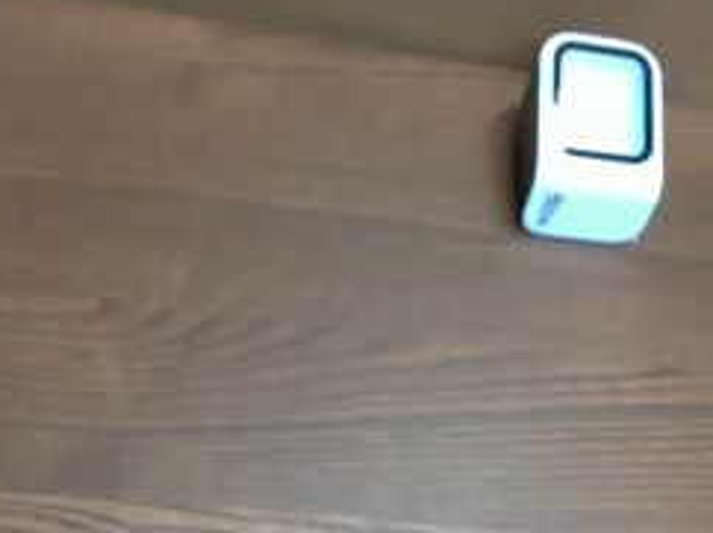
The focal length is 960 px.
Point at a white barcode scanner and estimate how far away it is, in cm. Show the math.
Location: (590, 133)
Edges: (589, 36), (589, 239)
Size in the image = 239 - 36 = 203 px
True size ~ 14.0 cm
Distance = focal length * true size / size in the image = 960 * 14.0 / 203 = 66.2 cm
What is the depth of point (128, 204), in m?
0.61
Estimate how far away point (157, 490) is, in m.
0.52
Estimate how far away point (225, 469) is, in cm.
53.0
